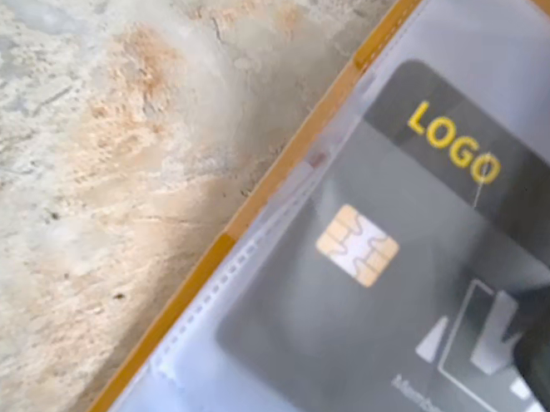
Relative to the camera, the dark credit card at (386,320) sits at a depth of 9.0 cm.
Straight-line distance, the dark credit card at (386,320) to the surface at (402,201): 1.8 cm.
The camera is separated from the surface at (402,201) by 8.9 cm.
